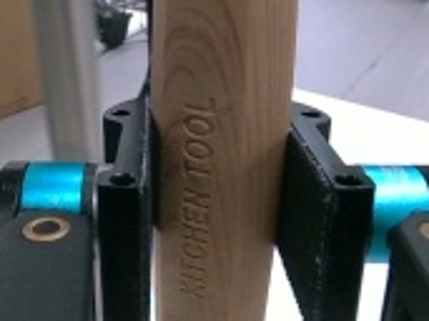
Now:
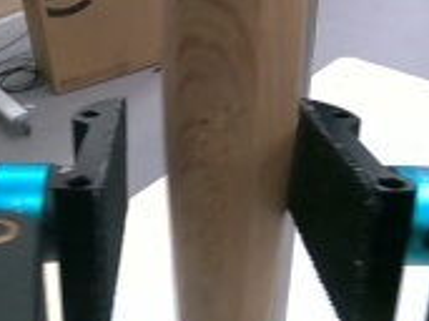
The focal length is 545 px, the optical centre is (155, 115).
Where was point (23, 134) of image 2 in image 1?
out of view
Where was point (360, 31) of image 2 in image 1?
hidden
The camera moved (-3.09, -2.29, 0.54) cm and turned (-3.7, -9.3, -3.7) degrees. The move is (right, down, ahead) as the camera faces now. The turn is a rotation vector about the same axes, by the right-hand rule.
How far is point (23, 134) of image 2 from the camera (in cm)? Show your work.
In image 1: out of view, so can't triangulate
Estimated depth: about 179.9 cm
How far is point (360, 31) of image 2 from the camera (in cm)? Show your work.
In image 1: hidden, so can't triangulate
Estimated depth: about 237.2 cm
